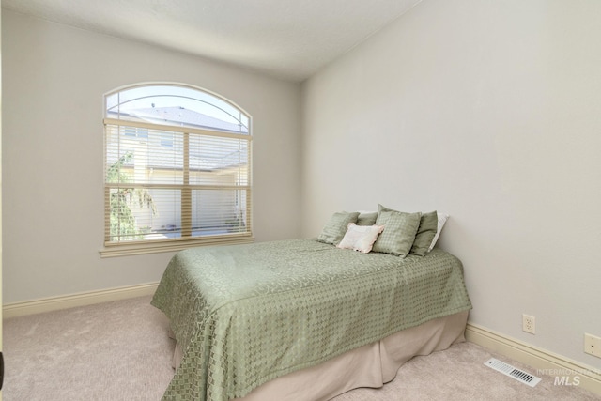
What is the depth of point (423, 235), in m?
2.527
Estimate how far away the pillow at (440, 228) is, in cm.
260.4
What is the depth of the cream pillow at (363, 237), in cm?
270.7
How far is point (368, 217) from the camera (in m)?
2.980
